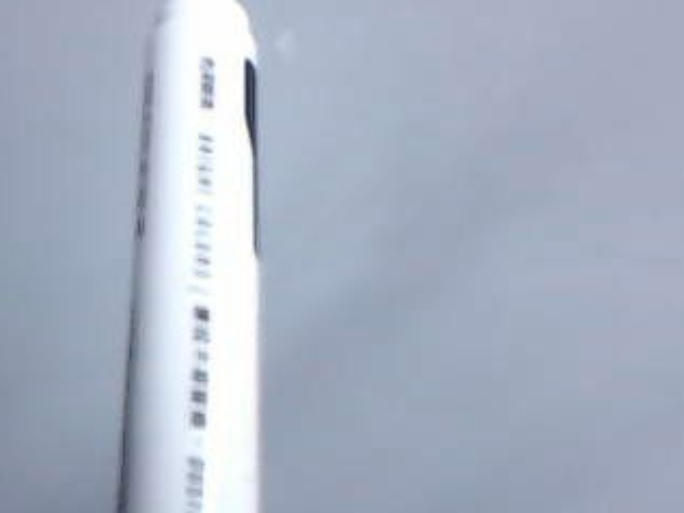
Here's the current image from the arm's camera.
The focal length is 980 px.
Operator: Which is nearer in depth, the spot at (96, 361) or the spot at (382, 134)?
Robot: spot at (382, 134)
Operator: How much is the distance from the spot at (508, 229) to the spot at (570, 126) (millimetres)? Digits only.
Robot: 43
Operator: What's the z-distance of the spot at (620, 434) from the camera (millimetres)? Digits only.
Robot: 351
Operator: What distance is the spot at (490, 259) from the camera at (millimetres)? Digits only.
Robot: 337
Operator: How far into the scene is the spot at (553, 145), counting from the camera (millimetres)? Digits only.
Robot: 306
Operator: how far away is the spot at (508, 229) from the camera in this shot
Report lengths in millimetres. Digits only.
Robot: 327
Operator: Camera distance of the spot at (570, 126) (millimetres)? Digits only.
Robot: 300
